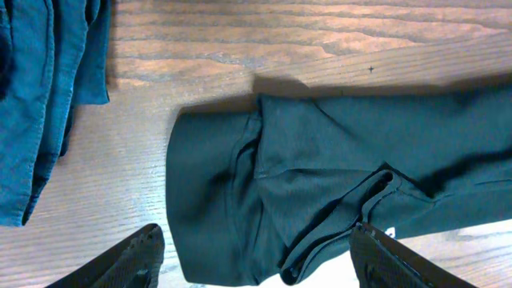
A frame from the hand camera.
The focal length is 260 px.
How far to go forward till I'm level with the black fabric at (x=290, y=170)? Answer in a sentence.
The remaining forward travel before the fingers are even with the black fabric at (x=290, y=170) is 143 mm.
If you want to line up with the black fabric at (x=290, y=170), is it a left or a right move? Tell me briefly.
The black fabric at (x=290, y=170) lies to the gripper's right.
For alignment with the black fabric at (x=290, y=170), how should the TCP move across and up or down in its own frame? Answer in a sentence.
Move the gripper 32 mm to the right and 61 mm down.
